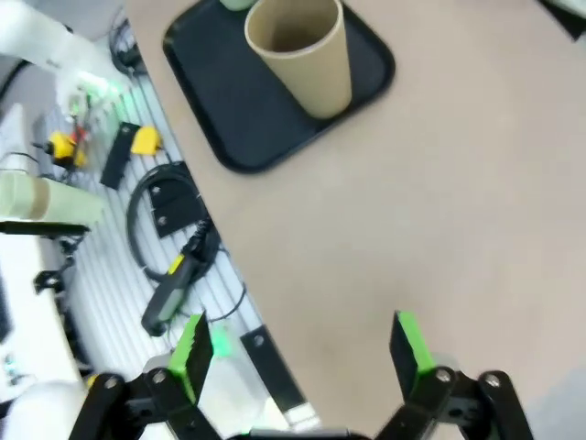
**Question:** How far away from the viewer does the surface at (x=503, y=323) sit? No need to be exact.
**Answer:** Approx. 13 in

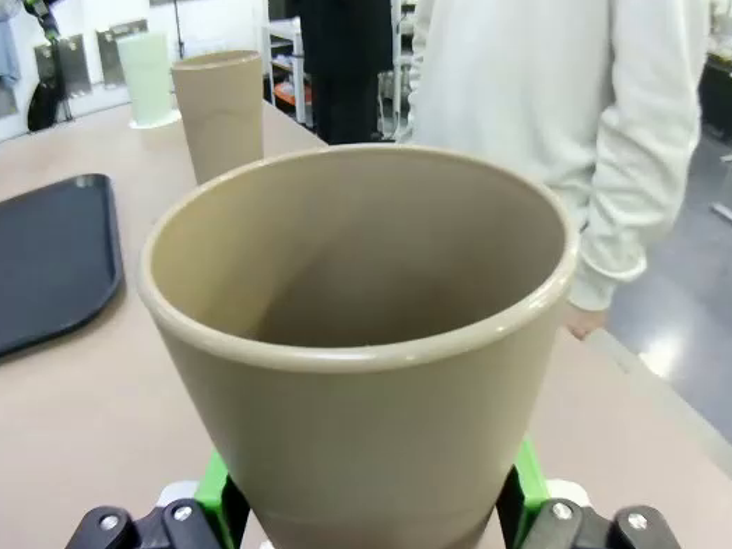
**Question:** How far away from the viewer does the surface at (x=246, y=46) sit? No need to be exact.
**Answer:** Approx. 157 in

